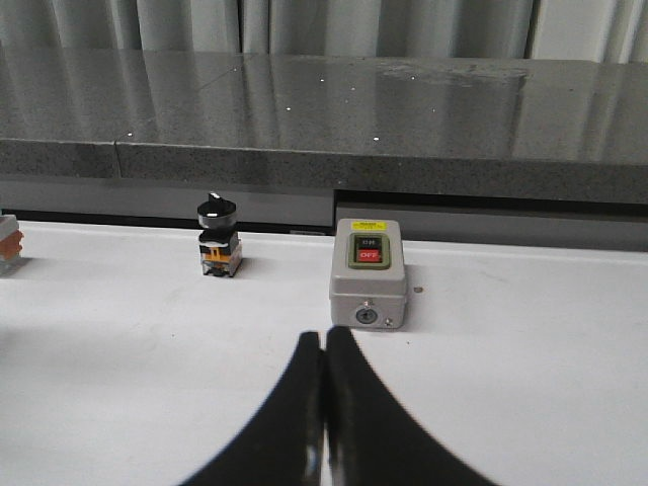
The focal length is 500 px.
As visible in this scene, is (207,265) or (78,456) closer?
(78,456)

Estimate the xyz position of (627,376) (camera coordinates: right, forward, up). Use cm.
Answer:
(21.7, 35.7, -10.3)

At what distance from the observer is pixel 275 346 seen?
385 mm

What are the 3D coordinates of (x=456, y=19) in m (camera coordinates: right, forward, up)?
(0.274, 1.016, 0.428)

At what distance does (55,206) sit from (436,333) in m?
0.439

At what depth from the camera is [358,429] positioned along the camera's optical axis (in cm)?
7.3

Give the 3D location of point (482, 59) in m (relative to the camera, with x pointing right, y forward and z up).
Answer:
(0.322, 1.001, 0.343)

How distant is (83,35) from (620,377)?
1.185 metres

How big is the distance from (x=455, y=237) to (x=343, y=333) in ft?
1.455

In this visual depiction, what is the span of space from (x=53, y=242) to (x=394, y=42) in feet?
2.721

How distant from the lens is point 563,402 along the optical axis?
0.335m

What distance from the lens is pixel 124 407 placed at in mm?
330

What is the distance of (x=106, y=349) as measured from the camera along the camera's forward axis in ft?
1.246

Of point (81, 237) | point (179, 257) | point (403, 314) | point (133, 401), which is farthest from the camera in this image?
point (81, 237)

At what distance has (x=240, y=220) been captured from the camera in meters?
0.551

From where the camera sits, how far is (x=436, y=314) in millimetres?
419

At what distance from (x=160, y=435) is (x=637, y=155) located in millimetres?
482

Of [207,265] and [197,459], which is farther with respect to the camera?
[207,265]

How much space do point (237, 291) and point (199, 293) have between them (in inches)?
1.30

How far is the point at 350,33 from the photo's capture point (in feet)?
3.518

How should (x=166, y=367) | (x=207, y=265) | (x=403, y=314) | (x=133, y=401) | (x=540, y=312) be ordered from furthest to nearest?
(x=207, y=265), (x=540, y=312), (x=403, y=314), (x=166, y=367), (x=133, y=401)

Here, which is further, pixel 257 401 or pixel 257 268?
pixel 257 268

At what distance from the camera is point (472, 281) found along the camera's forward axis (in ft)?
1.516
